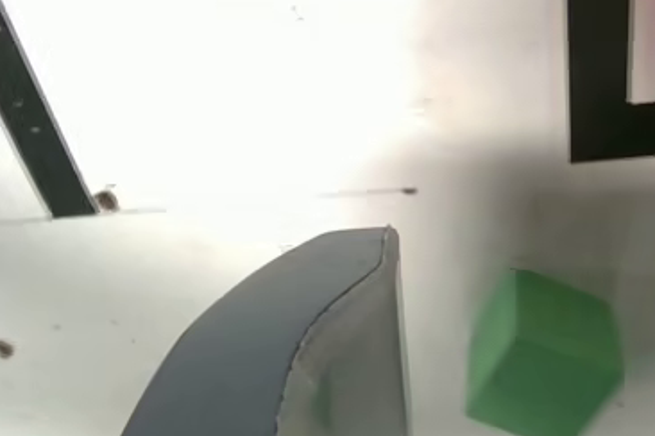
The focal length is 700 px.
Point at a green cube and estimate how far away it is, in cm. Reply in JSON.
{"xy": [544, 360], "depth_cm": 22.1}
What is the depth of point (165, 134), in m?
0.234
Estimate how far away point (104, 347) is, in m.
0.298
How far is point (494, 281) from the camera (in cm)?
25.3
